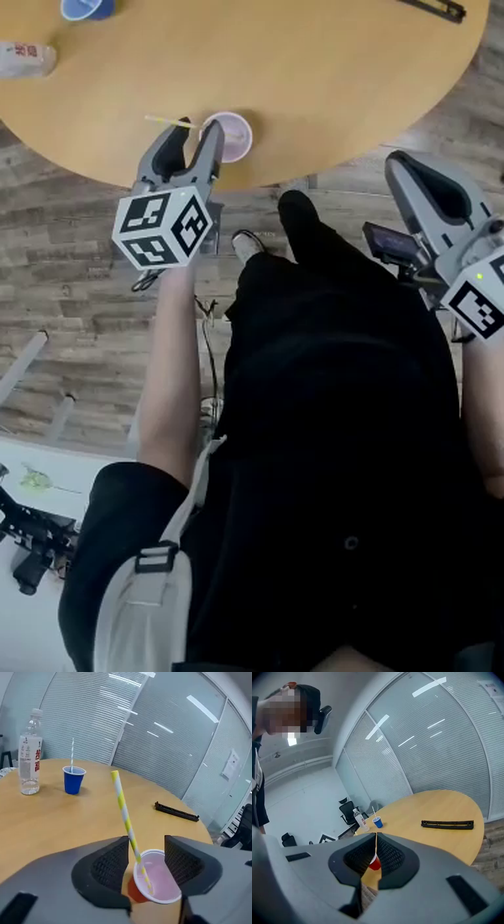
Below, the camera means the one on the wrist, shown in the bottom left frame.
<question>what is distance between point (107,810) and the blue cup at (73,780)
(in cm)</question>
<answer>14.1 centimetres</answer>
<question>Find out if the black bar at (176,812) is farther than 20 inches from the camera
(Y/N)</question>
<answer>N</answer>
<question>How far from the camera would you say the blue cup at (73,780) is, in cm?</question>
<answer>28.7 centimetres</answer>
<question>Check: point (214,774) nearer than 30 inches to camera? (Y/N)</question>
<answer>N</answer>
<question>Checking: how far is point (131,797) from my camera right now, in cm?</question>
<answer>44.2 centimetres</answer>
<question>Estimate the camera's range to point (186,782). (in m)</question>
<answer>1.096 metres</answer>
